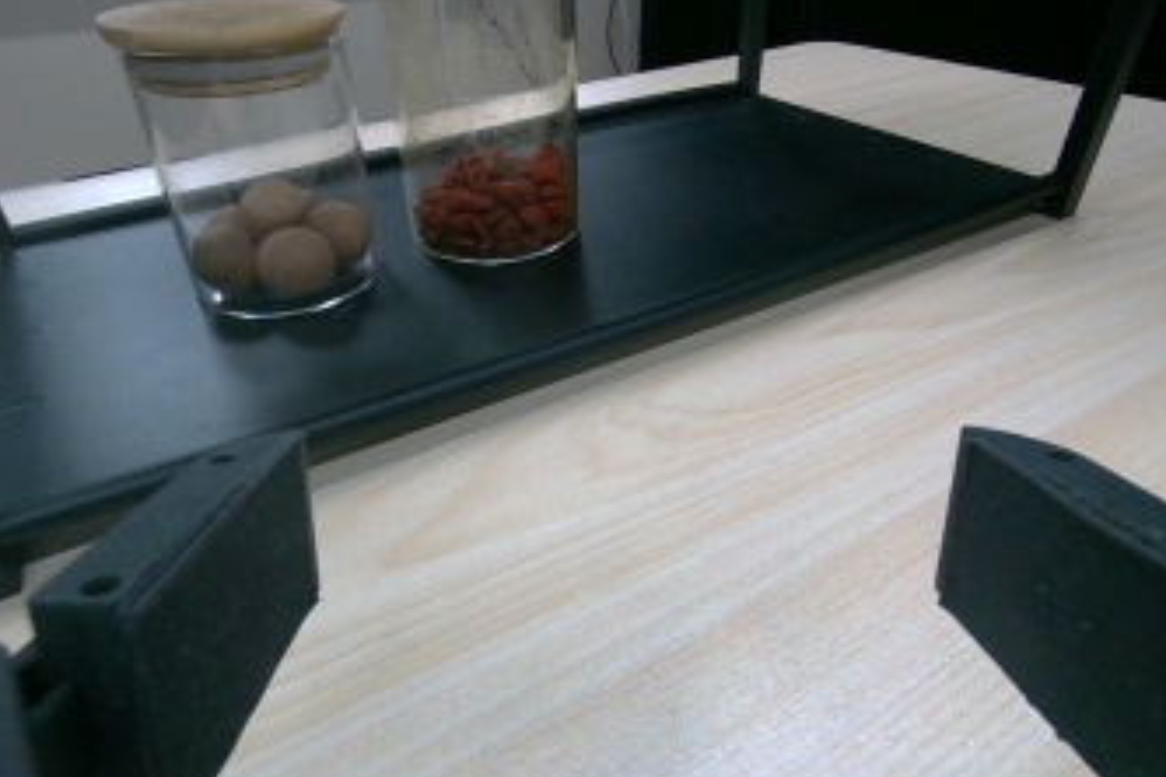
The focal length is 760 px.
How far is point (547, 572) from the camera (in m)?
0.169
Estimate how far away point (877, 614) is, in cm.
15.7
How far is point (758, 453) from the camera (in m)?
0.200
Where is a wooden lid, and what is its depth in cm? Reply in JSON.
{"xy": [218, 26], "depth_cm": 20.4}
